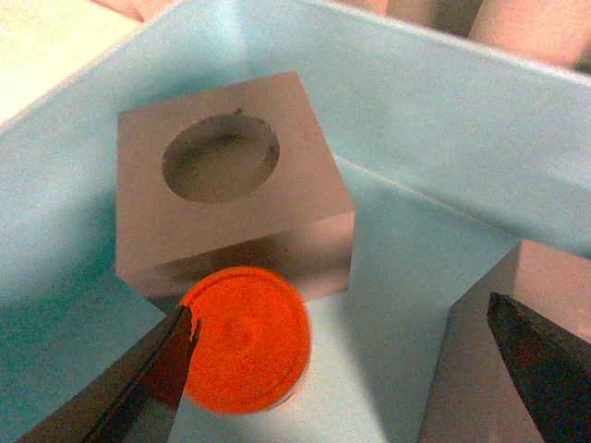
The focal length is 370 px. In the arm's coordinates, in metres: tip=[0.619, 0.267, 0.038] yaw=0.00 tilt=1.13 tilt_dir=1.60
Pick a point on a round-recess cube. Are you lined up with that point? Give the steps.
Round-recess cube: at (231, 194)
Going straight down, the gripper lands at: (321, 387)
Gap right in the image ~ -0.037 m
Gap up in the image ~ 0.061 m
Image right, in the arm's axes = (cos(yaw), sin(yaw)) = (cos(0.00), sin(0.00)) = (1.000, 0.000)
Image up, in the arm's axes = (-sin(yaw), cos(yaw)) = (0.000, 1.000)
Move = gap right * image right + gap up * image up = -0.037 * (1.000, 0.000) + 0.061 * (0.000, 1.000) = (-0.037, 0.061) m
New position = tip + move = (0.619, 0.267) + (-0.037, 0.061) = (0.582, 0.328) m
Length of the move = sqrt((-0.037)**2 + 0.061**2) = 0.071 m
Lined up (within 0.02 m)? 0.071 >= 0.02, so no
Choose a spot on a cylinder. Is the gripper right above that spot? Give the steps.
Cylinder: at (245, 337)
Going straight down, the gripper lands at: (321, 387)
Gap right in the image ~ -0.025 m
Gap up in the image ~ -0.002 m
Image right, in the arm's axes = (cos(yaw), sin(yaw)) = (cos(0.00), sin(0.00)) = (1.000, 0.000)
Image up, in the arm's axes = (-sin(yaw), cos(yaw)) = (0.000, 1.000)
Move = gap right * image right + gap up * image up = -0.025 * (1.000, 0.000) + (-0.002) * (0.000, 1.000) = (-0.025, -0.002) m
New position = tip + move = (0.619, 0.267) + (-0.025, -0.002) = (0.594, 0.265) m
Length of the move = sqrt((-0.025)**2 + (-0.002)**2) = 0.025 m
Lined up (within 0.02 m)? 0.025 >= 0.02, so no
